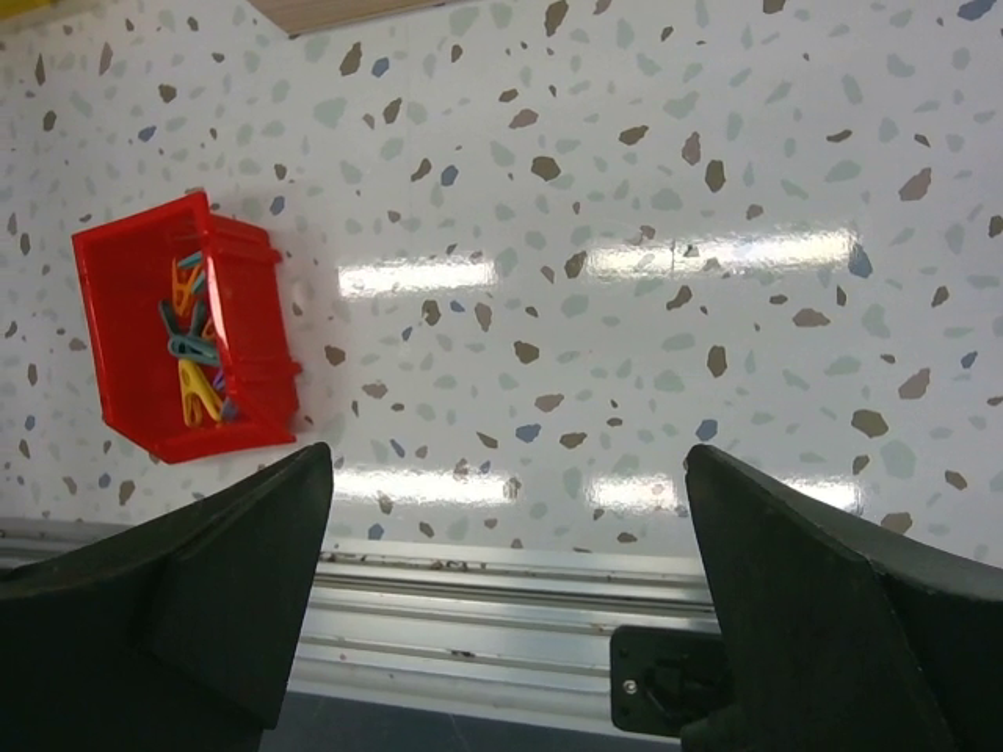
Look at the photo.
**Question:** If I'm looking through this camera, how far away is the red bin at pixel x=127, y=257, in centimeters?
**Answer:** I'd say 46.3 centimeters.

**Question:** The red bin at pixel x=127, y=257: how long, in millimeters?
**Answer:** Somewhere around 184 millimeters.

